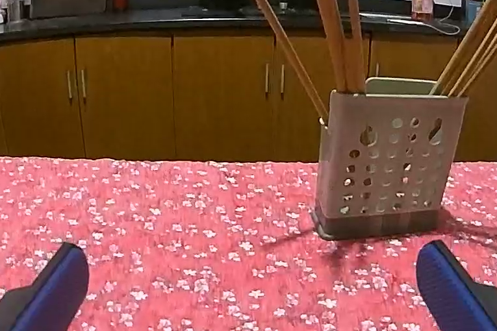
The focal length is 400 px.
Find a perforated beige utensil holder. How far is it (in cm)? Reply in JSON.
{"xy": [390, 139], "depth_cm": 33.8}
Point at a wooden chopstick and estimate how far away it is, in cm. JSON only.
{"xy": [275, 24], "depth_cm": 30.7}
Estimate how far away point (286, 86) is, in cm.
150.9
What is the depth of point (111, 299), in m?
0.277
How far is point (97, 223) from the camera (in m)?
0.378
